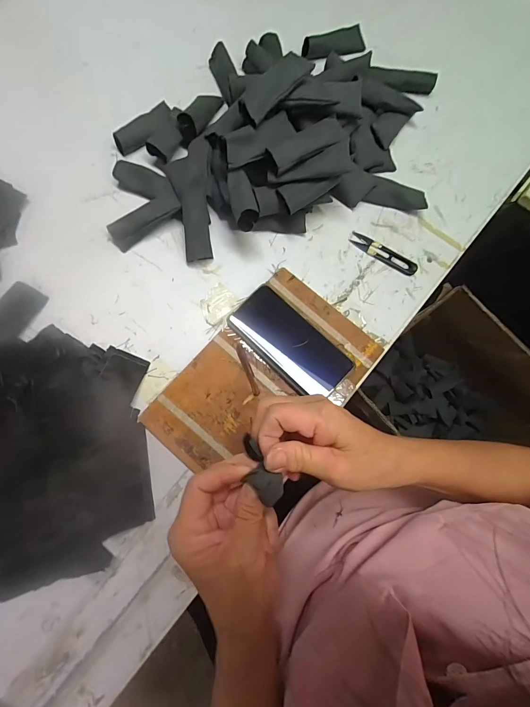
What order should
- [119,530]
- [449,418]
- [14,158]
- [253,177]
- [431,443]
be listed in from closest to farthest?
[431,443], [119,530], [253,177], [14,158], [449,418]

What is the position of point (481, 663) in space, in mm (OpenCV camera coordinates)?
(121, 173, 183)

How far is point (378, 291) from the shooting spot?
1.491 feet

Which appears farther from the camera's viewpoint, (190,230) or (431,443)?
(190,230)

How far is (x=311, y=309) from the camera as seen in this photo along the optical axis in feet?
1.425

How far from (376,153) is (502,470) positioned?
0.439 metres

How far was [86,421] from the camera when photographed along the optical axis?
38.5 cm

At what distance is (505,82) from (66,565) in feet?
3.072

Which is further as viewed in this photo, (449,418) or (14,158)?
(449,418)

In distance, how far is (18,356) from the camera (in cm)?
38.2

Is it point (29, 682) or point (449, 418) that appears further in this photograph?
point (449, 418)

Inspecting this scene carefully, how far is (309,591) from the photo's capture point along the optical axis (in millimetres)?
310

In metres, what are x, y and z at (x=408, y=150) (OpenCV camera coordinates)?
(0.218, -0.307, 0.498)

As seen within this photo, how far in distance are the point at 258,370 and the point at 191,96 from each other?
17.94 inches

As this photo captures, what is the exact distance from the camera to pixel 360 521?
0.329 m

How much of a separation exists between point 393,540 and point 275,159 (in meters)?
0.422

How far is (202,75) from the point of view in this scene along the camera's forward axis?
53.0 centimetres

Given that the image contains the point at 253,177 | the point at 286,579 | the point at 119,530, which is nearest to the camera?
the point at 286,579

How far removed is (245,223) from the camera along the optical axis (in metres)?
0.401

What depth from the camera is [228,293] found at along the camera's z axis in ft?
1.474

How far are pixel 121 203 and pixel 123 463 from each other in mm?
362

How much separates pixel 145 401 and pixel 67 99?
1.634ft

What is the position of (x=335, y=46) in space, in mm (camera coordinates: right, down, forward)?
(110, -482, 515)
